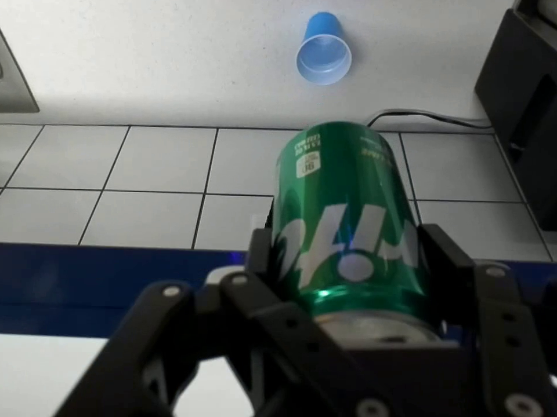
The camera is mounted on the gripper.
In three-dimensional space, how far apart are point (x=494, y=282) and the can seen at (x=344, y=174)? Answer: Just about 0.059 m.
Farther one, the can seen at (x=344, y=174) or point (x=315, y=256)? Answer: The farther one is the can seen at (x=344, y=174).
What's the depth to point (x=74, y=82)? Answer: Around 0.878 m.
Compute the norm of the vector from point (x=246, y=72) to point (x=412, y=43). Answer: 0.314 m or so.
